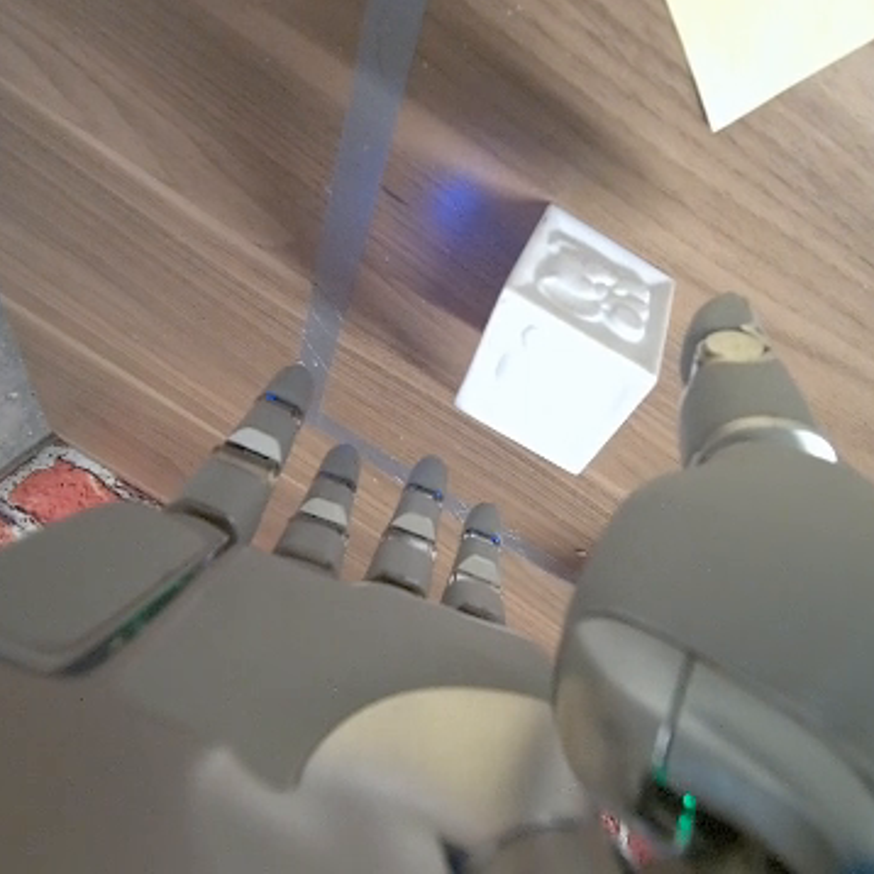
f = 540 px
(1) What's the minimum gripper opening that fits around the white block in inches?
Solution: The true width of the white block is 2.0 inches.
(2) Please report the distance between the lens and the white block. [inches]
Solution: The white block appears at a camera distance of 6.8 inches.
